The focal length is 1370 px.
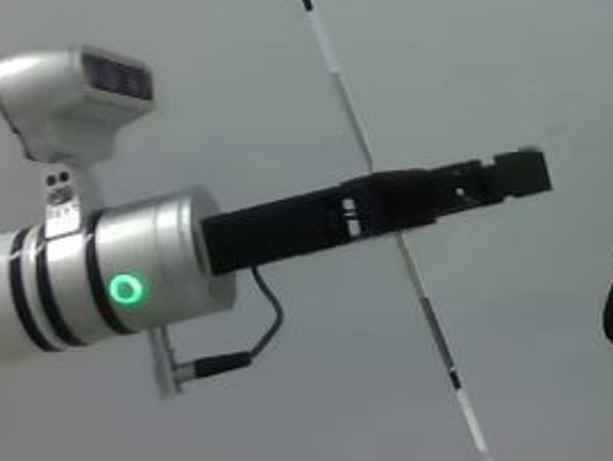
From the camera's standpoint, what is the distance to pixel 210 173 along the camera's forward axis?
72.2cm

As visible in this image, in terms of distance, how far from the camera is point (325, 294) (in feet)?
2.362

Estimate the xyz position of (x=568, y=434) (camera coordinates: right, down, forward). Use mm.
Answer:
(138, 108, 726)

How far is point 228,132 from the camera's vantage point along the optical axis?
0.721 m

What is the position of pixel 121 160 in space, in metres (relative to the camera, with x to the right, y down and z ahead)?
(-0.094, -0.037, 0.722)

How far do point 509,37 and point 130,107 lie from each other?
25.5cm

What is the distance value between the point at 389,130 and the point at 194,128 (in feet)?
0.331

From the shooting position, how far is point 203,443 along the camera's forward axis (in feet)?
2.379

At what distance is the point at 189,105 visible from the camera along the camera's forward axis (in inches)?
28.35

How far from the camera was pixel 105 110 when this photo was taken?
20.57 inches

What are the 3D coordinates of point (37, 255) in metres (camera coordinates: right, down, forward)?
(-0.094, 0.008, 0.501)

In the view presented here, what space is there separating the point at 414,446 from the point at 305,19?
23.0 cm

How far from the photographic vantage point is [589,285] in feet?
2.370

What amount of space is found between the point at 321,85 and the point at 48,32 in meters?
0.141

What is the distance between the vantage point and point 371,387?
0.723 meters

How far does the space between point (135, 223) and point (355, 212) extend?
77 millimetres

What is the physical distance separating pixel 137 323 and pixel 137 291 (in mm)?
13

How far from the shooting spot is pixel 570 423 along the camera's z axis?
72.5 cm
